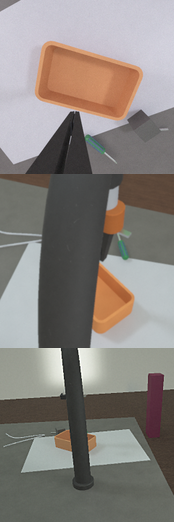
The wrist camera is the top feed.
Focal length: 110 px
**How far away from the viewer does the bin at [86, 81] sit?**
The range from the camera to the bin at [86, 81] is 29.5cm.

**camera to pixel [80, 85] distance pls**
The camera is separated from pixel [80, 85] by 29.9cm.

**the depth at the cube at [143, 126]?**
The cube at [143, 126] lies at roughly 27.6cm from the camera.

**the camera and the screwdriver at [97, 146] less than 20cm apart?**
no

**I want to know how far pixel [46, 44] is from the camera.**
The distance between the lens and pixel [46, 44] is 21.8cm.

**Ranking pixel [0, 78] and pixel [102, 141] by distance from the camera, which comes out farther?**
Of the pair pixel [0, 78] and pixel [102, 141], the one farther out is pixel [102, 141].

